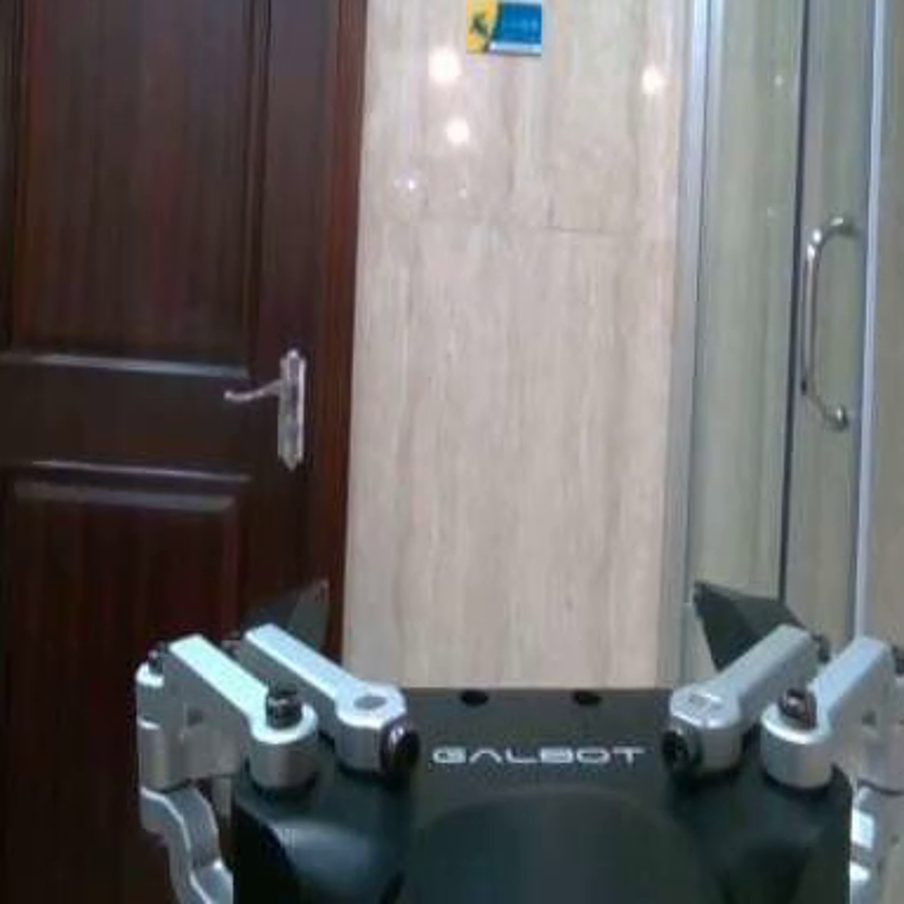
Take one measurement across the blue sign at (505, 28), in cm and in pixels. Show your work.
Physical size ~ 12.3 cm
Edge pixels: (467, 28), (542, 28)
Size in the image = 542 - 467 = 75 px
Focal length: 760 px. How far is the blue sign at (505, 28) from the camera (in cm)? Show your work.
Distance = focal length * physical size / size in the image = 760 * 12.3 / 75 = 124.6 cm
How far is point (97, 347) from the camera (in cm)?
132.6
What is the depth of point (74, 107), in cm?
132.8
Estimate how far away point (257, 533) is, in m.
1.32
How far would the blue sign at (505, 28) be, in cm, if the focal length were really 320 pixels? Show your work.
Distance = focal length * physical size / size in the image = 320 * 12.3 / 75 = 52.5 cm
